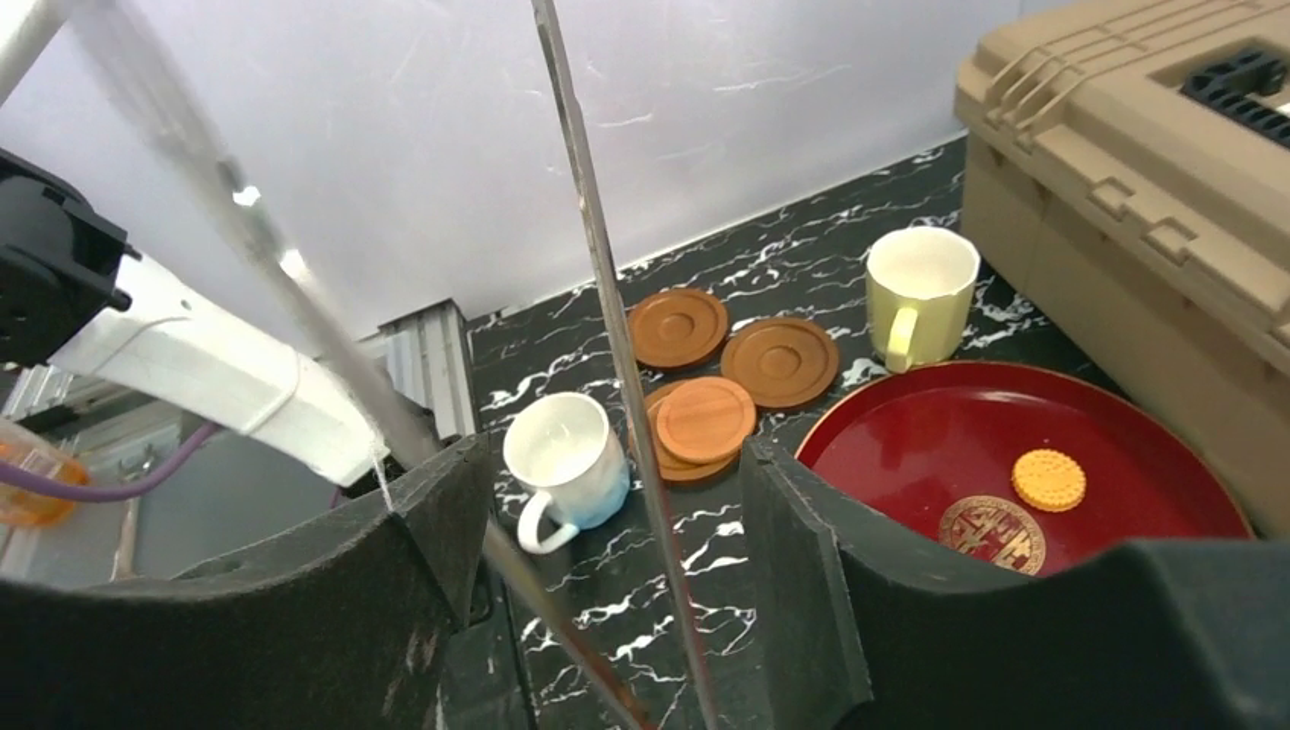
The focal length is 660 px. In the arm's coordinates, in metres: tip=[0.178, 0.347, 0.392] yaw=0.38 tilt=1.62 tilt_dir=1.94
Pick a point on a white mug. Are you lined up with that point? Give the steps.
White mug: at (562, 449)
Spot straight below the gripper: below the image
Offset right in the image ≈ -0.130 m
Offset up in the image ≈ 0.234 m
Image right, in the arm's axes = (cos(yaw), sin(yaw)) = (cos(0.38), sin(0.38)) = (0.929, 0.371)
Image up, in the arm's axes = (-sin(yaw), cos(yaw)) = (-0.371, 0.929)
Move = offset right * image right + offset up * image up = -0.130 * (0.929, 0.371) + 0.234 * (-0.371, 0.929) = (-0.208, 0.169) m
New position = tip + move = (0.178, 0.347) + (-0.208, 0.169) = (-0.030, 0.516) m
Distance to move = sqrt((-0.208)^2 + 0.169^2) = 0.268 m
Lined up (within 0.02 m)? 0.268 >= 0.02, so no
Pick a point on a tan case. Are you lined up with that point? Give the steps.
Tan case: at (1126, 190)
Spot straight below the gripper: below the image
Offset right in the image ≈ 0.287 m
Offset up in the image ≈ 0.279 m
Image right, in the arm's axes = (cos(yaw), sin(yaw)) = (cos(0.38), sin(0.38)) = (0.929, 0.371)
Image up, in the arm's axes = (-sin(yaw), cos(yaw)) = (-0.371, 0.929)
Move = offset right * image right + offset up * image up = 0.287 * (0.929, 0.371) + 0.279 * (-0.371, 0.929) = (0.163, 0.366) m
New position = tip + move = (0.178, 0.347) + (0.163, 0.366) = (0.341, 0.713) m
Distance to move = sqrt(0.163^2 + 0.366^2) = 0.401 m
Lined up (within 0.02 m)? 0.401 >= 0.02, so no
